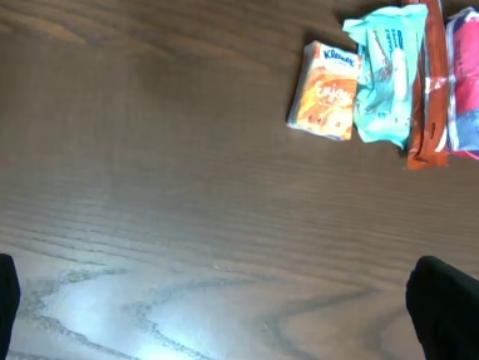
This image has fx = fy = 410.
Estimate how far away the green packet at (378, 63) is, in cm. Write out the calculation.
Actual size ~ 11.5 cm
Edges: (367, 142), (386, 8)
Size in pixels = sqrt((386 - 367)**2 + (142 - 8)**2) = 135 px
Distance from the camera = focal length * actual size / size in pixels = 410 * 11.5 / 135 = 34.9 cm
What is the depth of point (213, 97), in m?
0.354
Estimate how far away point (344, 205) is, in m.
0.365
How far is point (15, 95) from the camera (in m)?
0.331
